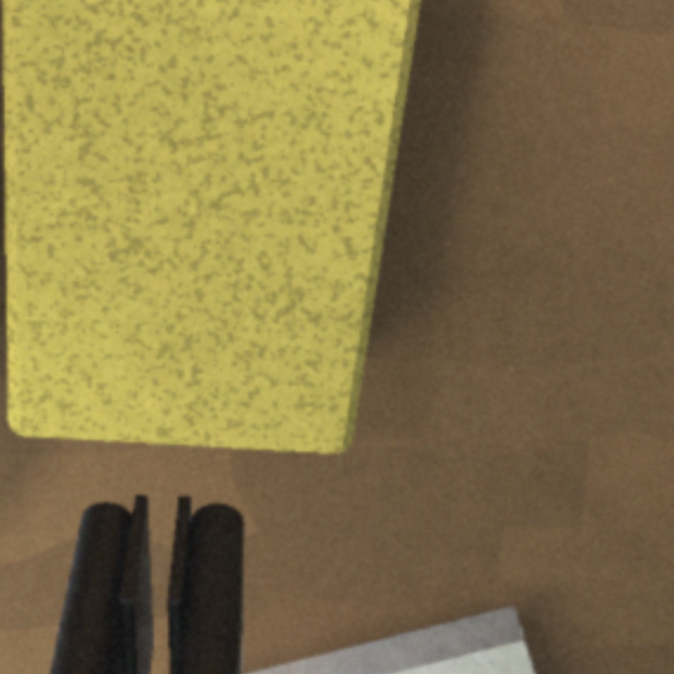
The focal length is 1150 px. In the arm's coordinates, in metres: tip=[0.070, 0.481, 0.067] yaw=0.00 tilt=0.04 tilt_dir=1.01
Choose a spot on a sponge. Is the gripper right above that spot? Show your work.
Sponge: pixel (197, 159)
Spot straight below the gripper: (195, 232)
Error right in the image ≈ 0.000 m
Error up in the image ≈ 0.014 m
Image right, in the arm's axes = (cos(yaw), sin(yaw)) = (cos(0.00), sin(0.00)) = (1.000, 0.000)
Image up, in the arm's axes = (-sin(yaw), cos(yaw)) = (0.000, 1.000)
Move = error right · image right + error up · image up = 0.000 · (1.000, 0.000) + 0.014 · (0.000, 1.000) = (0.000, 0.014) m
Target = tip + move = (0.070, 0.481) + (0.000, 0.014) = (0.070, 0.495) m
Length of the move = √(0.000² + 0.014²) = 0.014 m
Lined up (within 0.02 m)? 0.014 < 0.02, so yes
